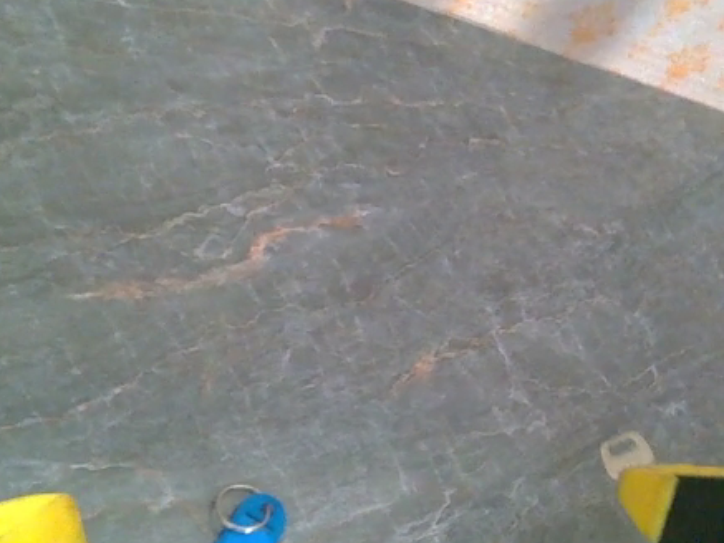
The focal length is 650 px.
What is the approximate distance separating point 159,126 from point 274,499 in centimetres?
21.7

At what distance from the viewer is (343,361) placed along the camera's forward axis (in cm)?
34.9

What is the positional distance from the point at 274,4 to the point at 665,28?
411 mm

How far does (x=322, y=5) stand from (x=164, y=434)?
0.358 meters

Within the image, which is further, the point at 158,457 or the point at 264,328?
the point at 264,328

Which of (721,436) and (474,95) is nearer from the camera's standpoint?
(721,436)

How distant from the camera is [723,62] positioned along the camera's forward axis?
701 mm

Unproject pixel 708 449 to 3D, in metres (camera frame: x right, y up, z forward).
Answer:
(0.242, -0.125, 0.440)

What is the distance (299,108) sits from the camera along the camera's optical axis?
0.436 metres

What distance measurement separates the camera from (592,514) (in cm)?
36.8

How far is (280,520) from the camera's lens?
0.286m

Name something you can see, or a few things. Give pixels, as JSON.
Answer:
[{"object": "keyring", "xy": [234, 510]}]

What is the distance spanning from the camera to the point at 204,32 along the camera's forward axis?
43.4cm

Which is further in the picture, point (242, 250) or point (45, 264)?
point (242, 250)

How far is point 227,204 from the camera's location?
1.211 ft

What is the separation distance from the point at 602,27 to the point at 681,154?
0.153m

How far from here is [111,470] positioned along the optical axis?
27.2 centimetres

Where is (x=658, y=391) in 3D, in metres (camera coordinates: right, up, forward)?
(0.210, -0.085, 0.448)
